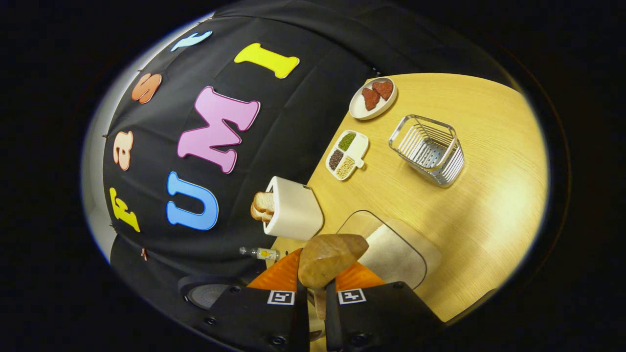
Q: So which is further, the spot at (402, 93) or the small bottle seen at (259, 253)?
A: the small bottle seen at (259, 253)
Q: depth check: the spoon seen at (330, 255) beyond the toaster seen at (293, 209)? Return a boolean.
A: false
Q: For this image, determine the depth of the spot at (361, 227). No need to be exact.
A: 34 centimetres
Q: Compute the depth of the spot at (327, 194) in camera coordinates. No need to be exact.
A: 52 centimetres
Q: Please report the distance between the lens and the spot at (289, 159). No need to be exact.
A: 68 centimetres
